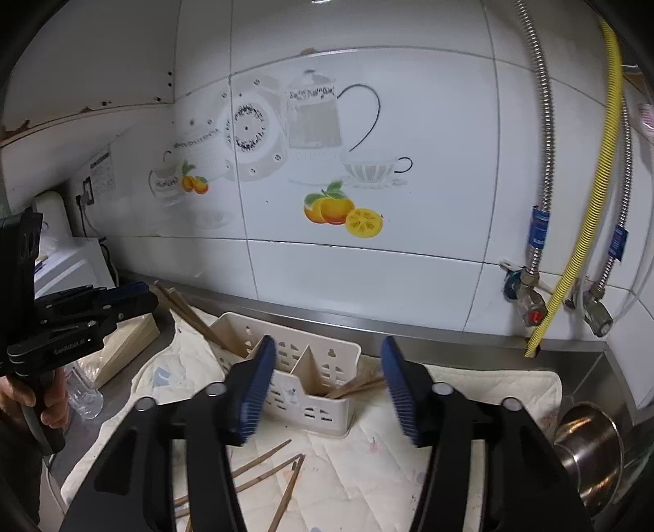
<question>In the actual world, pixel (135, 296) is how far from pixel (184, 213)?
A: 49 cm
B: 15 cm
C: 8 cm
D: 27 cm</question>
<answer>D</answer>
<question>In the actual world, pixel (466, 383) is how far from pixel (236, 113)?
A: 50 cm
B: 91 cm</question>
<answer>A</answer>
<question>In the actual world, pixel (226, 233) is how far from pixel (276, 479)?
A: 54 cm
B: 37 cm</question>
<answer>B</answer>
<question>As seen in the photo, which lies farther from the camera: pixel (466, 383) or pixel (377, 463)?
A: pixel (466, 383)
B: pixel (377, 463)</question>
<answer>A</answer>
